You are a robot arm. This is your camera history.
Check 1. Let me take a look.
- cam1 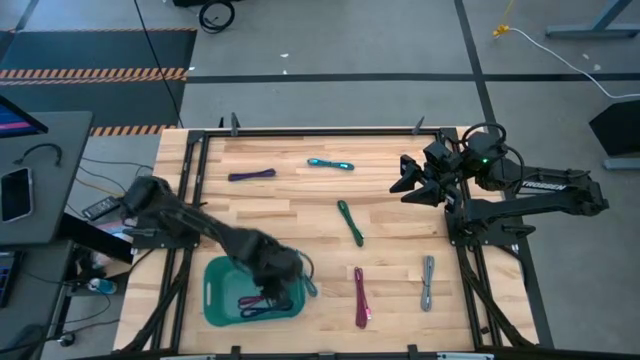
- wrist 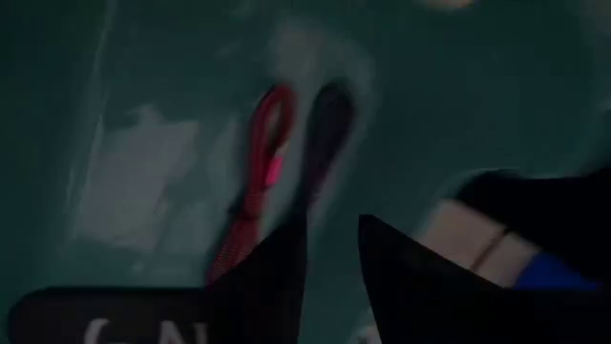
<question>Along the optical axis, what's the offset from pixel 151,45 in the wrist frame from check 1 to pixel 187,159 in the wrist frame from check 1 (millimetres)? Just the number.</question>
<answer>30</answer>
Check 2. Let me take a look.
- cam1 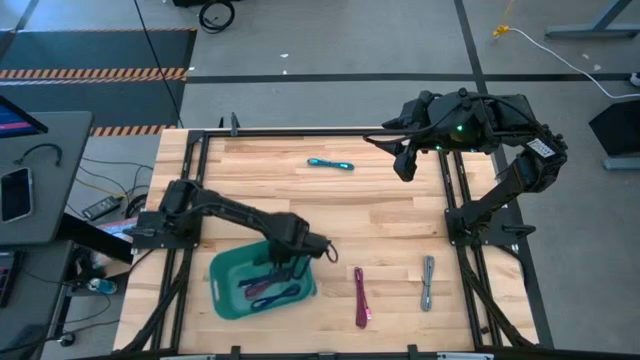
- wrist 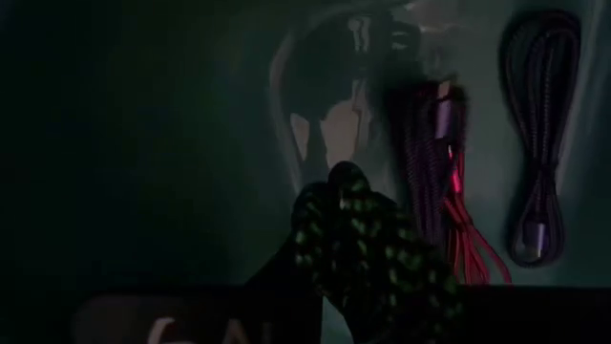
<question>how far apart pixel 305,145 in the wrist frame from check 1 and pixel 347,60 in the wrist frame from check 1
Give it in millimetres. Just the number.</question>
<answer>57</answer>
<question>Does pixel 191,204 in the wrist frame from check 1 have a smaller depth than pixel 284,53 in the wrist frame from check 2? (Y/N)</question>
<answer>N.</answer>
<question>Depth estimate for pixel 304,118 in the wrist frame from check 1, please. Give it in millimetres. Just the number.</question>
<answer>190</answer>
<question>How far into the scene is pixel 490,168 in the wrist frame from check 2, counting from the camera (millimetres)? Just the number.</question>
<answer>169</answer>
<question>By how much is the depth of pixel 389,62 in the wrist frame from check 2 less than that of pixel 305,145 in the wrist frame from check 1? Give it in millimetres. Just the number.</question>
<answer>60</answer>
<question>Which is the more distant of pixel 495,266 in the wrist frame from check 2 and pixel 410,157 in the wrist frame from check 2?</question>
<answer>pixel 495,266 in the wrist frame from check 2</answer>
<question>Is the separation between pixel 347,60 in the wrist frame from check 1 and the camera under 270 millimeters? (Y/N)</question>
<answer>Y.</answer>
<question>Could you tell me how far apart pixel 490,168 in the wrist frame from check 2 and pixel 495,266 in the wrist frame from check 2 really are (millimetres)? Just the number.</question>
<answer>79</answer>
